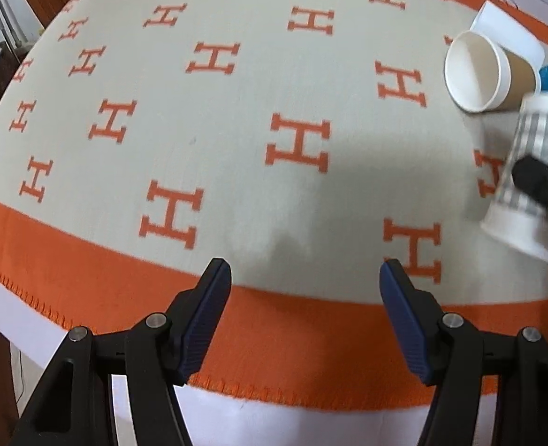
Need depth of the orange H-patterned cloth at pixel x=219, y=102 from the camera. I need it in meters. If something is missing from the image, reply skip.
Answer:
0.222
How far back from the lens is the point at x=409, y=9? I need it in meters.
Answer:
0.247
